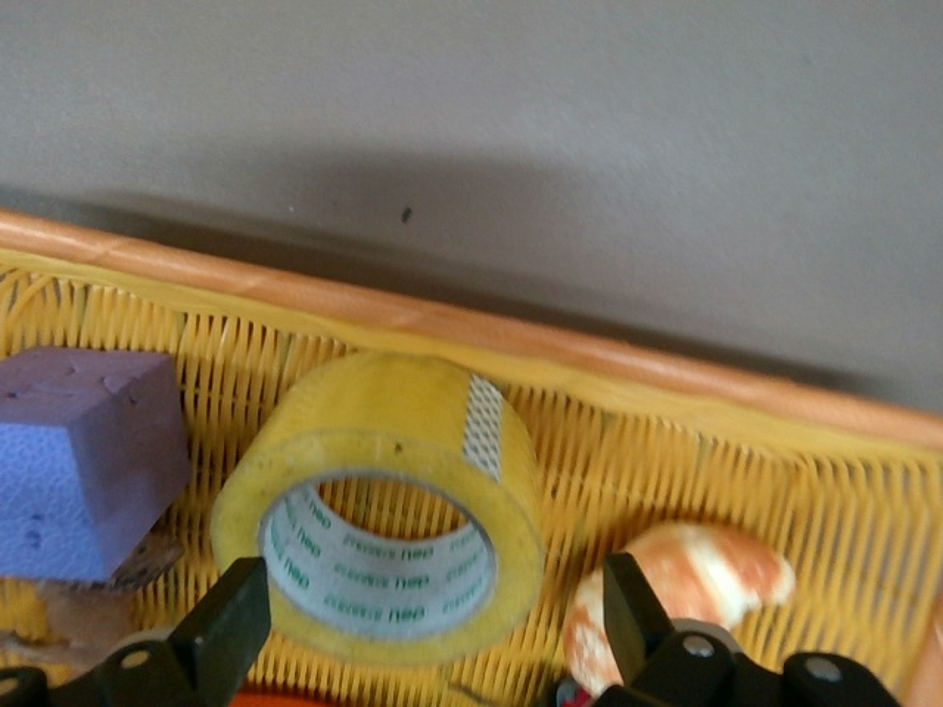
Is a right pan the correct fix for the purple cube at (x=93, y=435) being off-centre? no
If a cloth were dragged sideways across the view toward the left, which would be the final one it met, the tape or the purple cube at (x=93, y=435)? the purple cube
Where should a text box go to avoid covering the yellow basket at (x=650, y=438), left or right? left
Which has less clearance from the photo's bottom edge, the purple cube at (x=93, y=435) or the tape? the tape
